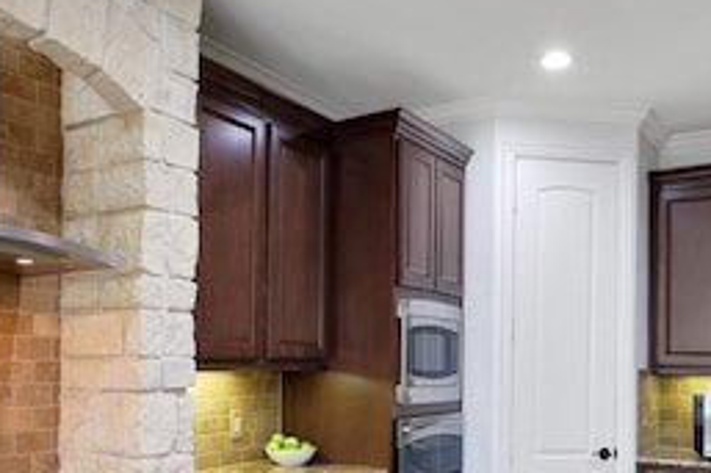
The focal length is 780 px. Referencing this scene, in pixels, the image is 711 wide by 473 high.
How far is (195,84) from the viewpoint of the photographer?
2.74m

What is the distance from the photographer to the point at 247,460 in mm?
3462

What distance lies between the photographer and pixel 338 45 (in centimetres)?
352

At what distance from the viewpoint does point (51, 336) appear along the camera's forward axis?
2.56 m

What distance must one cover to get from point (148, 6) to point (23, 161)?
2.14ft

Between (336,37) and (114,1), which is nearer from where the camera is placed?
(114,1)

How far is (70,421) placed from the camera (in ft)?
8.24

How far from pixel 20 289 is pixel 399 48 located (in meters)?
1.93

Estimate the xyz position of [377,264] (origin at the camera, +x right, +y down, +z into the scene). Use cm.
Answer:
(8, 15, 355)

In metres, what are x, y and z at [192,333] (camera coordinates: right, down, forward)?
(-0.57, 0.34, 2.62)

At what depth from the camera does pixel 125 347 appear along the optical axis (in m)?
2.40

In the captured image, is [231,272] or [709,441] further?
[709,441]

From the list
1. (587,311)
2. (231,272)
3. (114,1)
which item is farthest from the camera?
(587,311)

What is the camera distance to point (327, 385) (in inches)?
140

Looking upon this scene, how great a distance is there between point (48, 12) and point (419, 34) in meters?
1.66

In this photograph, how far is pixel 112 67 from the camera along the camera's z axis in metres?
2.40

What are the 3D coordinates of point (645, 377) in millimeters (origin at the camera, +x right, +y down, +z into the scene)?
(1635, 835, 4545)

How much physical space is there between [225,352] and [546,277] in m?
1.95

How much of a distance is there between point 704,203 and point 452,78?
5.54 ft

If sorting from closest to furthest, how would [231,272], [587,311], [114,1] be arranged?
[114,1]
[231,272]
[587,311]

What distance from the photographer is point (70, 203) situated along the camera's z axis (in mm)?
2635

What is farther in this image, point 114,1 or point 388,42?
point 388,42

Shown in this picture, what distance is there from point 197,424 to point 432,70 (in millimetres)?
1954
